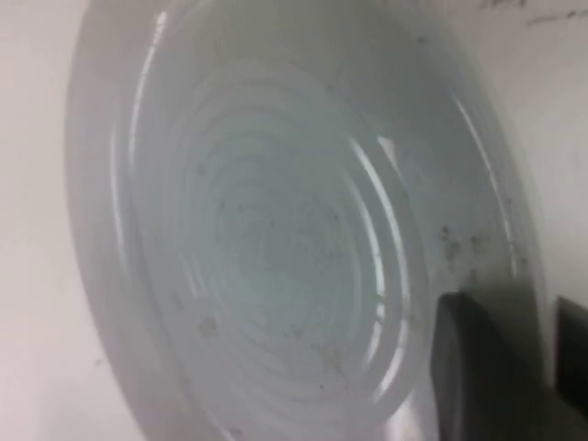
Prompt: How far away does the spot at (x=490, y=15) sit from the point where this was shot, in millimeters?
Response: The spot at (x=490, y=15) sits about 129 mm away.

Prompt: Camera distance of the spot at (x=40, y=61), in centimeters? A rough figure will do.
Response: 23 cm, roughly.

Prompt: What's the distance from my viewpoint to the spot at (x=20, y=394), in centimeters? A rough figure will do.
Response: 29 cm, roughly.

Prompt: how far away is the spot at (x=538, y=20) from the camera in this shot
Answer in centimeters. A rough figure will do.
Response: About 12 cm.

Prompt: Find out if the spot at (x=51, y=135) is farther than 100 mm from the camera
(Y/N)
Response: Y.

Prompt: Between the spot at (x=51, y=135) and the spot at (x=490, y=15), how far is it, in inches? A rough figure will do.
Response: 7 in

